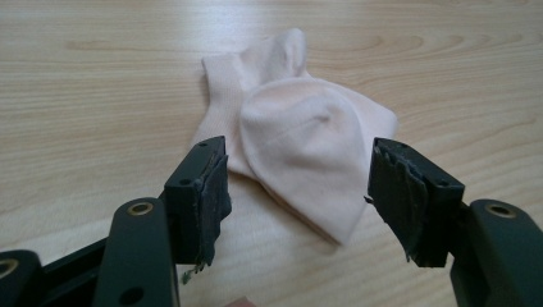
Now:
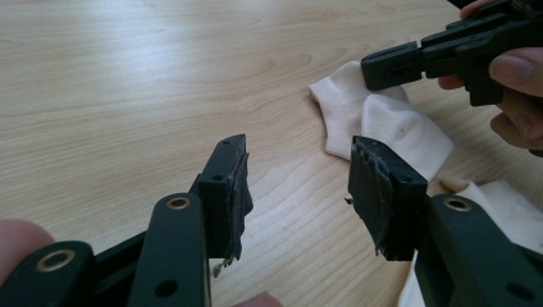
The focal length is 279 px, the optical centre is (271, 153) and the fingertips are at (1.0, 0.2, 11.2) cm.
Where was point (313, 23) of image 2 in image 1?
[427, 5]
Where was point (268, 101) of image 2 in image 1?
[373, 78]
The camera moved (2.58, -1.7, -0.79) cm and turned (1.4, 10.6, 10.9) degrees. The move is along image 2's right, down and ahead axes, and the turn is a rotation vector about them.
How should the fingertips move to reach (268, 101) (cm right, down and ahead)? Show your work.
In image 1: (373, 78)
Lens distortion: small
Corrected for the turn = (373, 78) rotated by (-1.4, -10.6, -10.9) degrees = (303, 76)
Parallax in x = 303 - 268 = 35 px
Pixels from centre = 303 - 271 = 32 px
Depth = (focal length * move right - pixels from centre * move ahead) / parallax = (279 * 2.58 - 32 * (-0.79)) / 35 = (719.82 - (-25.28)) / 35 = 745.1 / 35 = 21.3 cm
Right of the camera = (x - centre x) * depth / focal length = (268 - 271) * 21.3 / 279 = -0.2 cm
Down from the camera = (y - centre y) * depth / focal length = (101 - 153) * 21.3 / 279 = -4.0 cm
From the fingertips = (right, down, depth) - fingertips = (-0.2, -4.0, 21.3) - (1.0, 0.2, 11.2) = (-1.2, -4.2, 10.1) cm
Between the fingers? no
